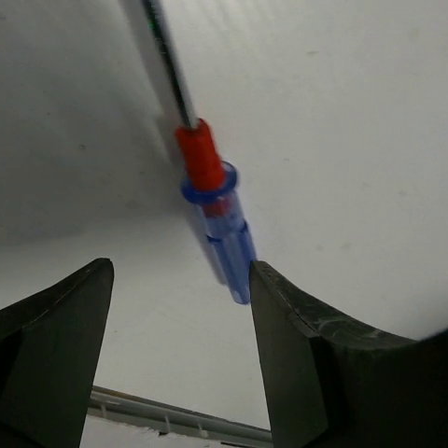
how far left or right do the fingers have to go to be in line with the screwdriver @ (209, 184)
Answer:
right 12 millimeters
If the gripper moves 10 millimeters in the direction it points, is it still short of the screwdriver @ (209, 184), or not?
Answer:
yep
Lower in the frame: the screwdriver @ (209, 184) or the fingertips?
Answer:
the fingertips
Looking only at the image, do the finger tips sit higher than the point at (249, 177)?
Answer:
nope
